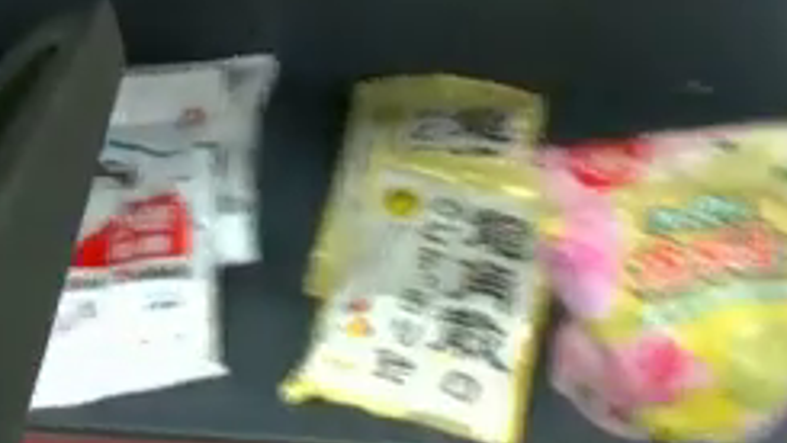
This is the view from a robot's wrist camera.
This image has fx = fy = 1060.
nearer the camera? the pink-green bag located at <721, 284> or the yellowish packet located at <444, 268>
the pink-green bag
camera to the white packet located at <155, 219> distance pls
65.5 centimetres
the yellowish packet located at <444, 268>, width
11.9 centimetres
